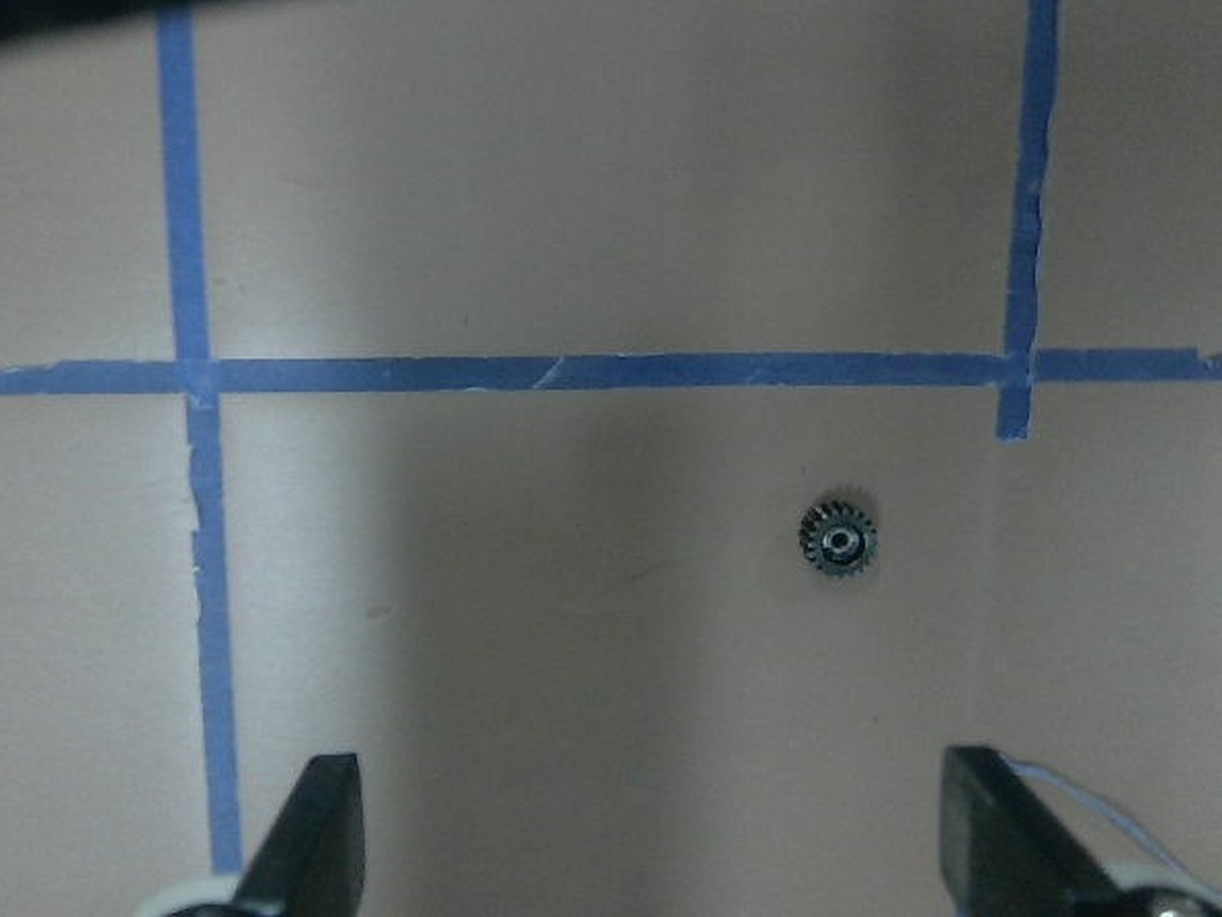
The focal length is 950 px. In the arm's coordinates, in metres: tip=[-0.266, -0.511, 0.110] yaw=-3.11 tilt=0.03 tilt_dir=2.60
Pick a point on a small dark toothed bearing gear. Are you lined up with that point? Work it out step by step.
Small dark toothed bearing gear: at (837, 536)
Spot straight below the gripper: (605, 560)
Offset right in the image: about 0.071 m
Offset up in the image: about 0.006 m
Image right, in the arm's axes = (cos(yaw), sin(yaw)) = (cos(-3.11), sin(-3.11)) = (-1.000, -0.032)
Image up, in the arm's axes = (-sin(yaw), cos(yaw)) = (0.032, -1.000)
Move = offset right * image right + offset up * image up = 0.071 * (-1.000, -0.032) + 0.006 * (0.032, -1.000) = (-0.071, -0.008) m
Target = tip + move = (-0.266, -0.511) + (-0.071, -0.008) = (-0.337, -0.519) m
Distance to move = sqrt((-0.071)^2 + (-0.008)^2) = 0.071 m
Lined up (within 0.02 m)? 0.071 >= 0.02, so no
